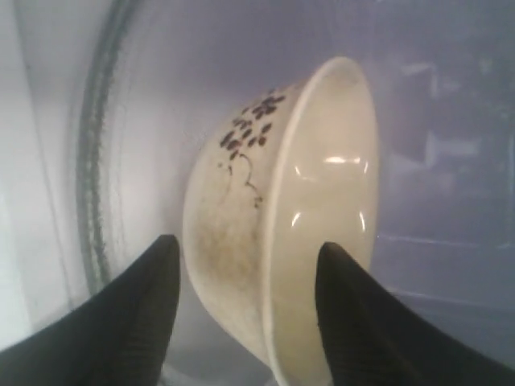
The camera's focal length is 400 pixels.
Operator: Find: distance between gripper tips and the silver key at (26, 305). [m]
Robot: can't see any silver key
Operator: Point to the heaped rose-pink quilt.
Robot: not in this picture
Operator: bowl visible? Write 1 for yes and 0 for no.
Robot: 1
